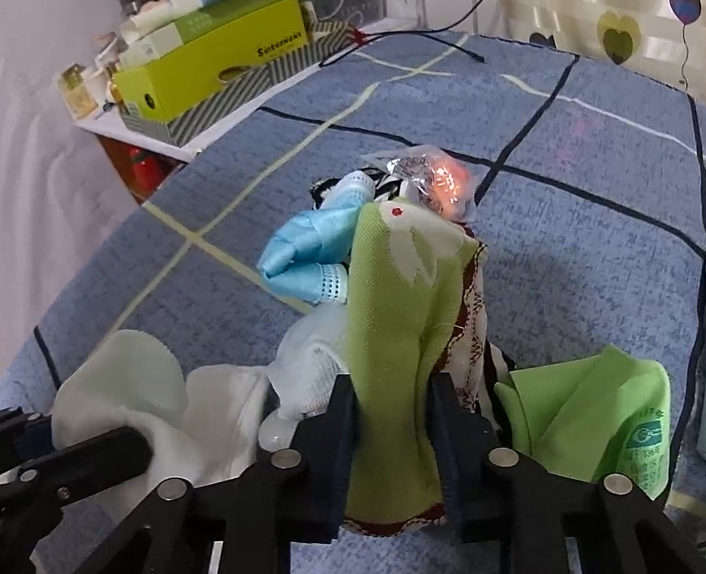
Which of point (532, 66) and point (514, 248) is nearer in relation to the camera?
point (514, 248)

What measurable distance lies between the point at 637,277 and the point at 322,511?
0.20 metres

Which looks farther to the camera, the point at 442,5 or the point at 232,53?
the point at 442,5

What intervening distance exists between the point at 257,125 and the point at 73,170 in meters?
0.81

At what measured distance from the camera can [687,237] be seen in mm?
176

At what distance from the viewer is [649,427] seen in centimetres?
9.3

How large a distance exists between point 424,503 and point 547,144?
0.27 meters

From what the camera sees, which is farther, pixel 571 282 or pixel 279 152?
pixel 279 152

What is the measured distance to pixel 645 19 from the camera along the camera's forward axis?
27.2 centimetres

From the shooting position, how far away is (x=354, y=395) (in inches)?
4.34

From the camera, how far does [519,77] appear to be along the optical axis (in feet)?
1.09

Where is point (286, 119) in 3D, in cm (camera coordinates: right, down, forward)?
(-6.9, -16.6, 34.8)

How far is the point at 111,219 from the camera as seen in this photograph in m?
0.94

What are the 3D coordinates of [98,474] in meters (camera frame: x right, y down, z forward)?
(-0.089, 0.062, 0.095)

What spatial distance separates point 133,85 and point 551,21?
1.891 feet

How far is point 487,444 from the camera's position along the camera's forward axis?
0.08 m

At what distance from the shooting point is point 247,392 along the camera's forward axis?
16.6cm
